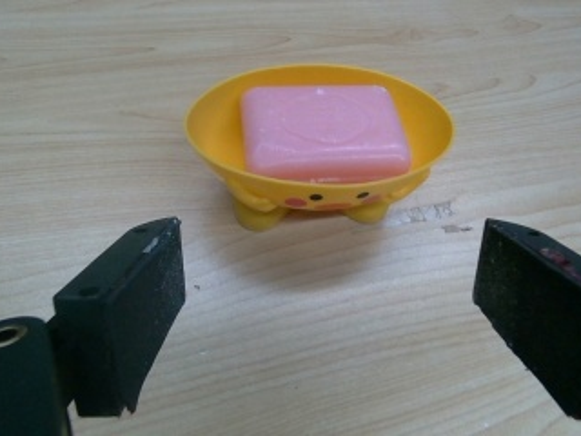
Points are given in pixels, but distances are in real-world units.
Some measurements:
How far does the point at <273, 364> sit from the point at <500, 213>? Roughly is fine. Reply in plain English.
The distance from the point at <500, 213> to the point at <273, 364> is 16 cm.
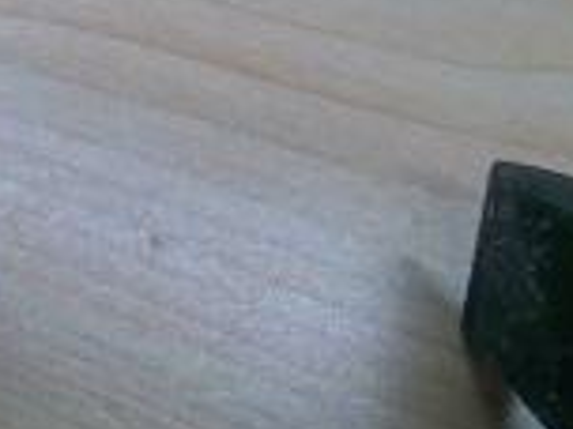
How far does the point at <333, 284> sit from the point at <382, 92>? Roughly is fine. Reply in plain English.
The distance from the point at <382, 92> to the point at <333, 284> is 3 cm.
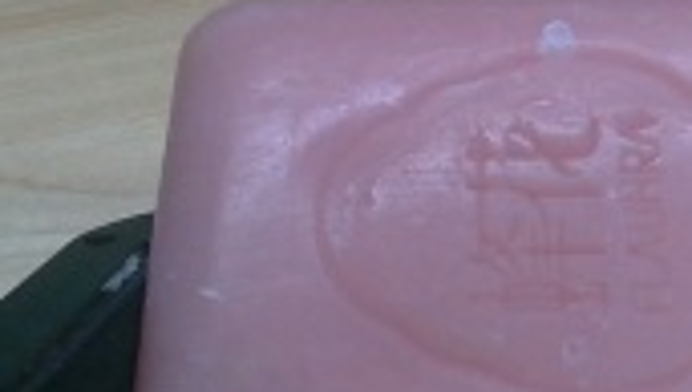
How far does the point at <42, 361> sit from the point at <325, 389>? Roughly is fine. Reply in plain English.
The distance from the point at <325, 389> to the point at <42, 361> is 2 cm.
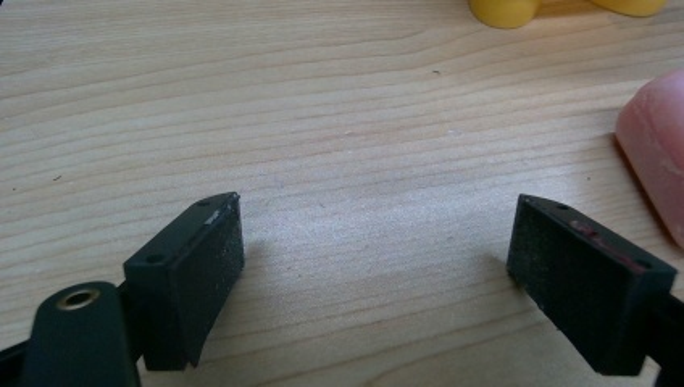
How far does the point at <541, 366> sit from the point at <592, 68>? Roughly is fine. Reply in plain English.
The distance from the point at <592, 68> to the point at <541, 366> is 12 cm.
